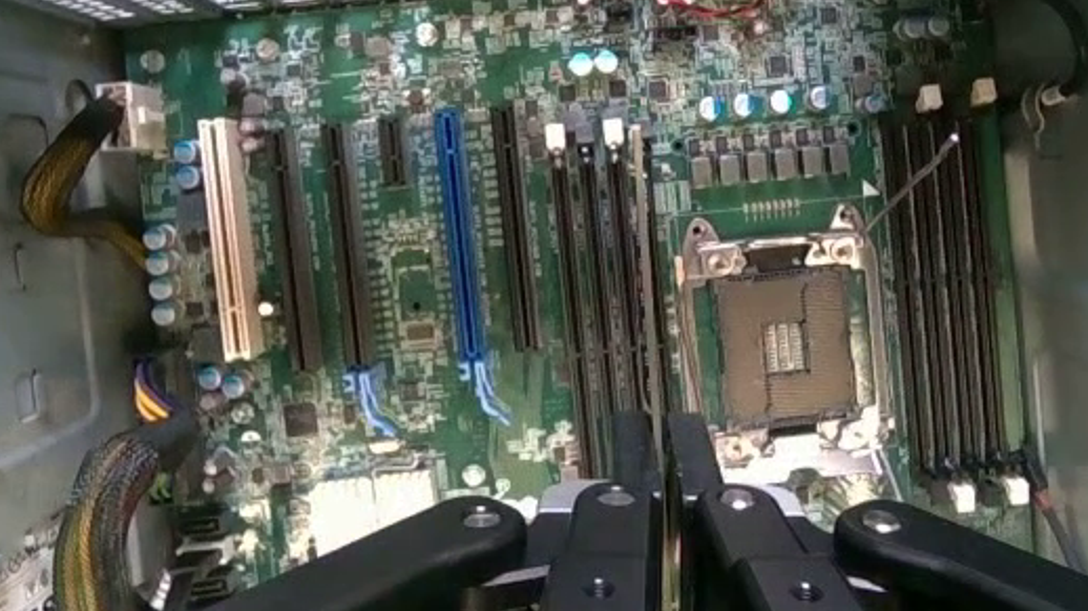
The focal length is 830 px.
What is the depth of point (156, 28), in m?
0.30
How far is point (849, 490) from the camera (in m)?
0.32
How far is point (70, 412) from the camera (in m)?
0.26
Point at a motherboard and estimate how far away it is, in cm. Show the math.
Location: (456, 229)
Edges: (149, 287), (1005, 216)
Apparent size = sqrt((1005 - 149)^2 + (287 - 216)^2) = 859 px
Physical size ≈ 32.2 cm
Distance = focal length * physical size / apparent size = 830 * 32.2 / 859 = 31.1 cm
